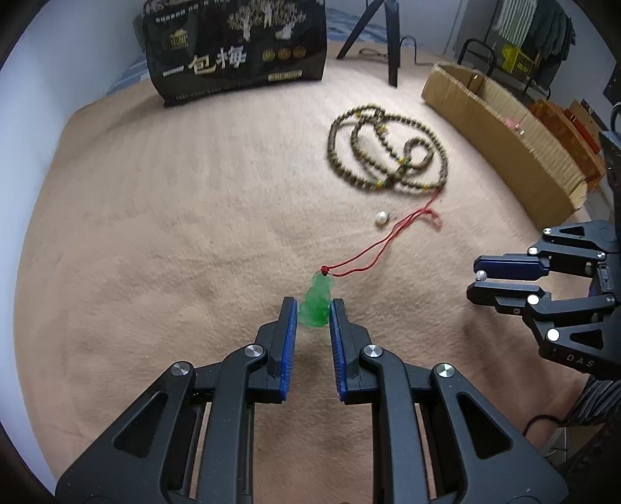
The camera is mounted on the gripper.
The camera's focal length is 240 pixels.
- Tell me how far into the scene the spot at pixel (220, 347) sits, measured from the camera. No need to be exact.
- That's 5 in.
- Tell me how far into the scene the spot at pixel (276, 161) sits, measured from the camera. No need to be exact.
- That's 8 in.
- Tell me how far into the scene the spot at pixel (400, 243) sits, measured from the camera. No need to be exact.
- That's 6 in.
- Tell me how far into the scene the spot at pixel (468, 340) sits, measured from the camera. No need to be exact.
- That's 5 in.
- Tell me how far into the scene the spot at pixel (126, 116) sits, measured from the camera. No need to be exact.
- That's 9 in.
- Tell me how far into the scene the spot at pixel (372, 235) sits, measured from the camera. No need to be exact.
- That's 6 in.
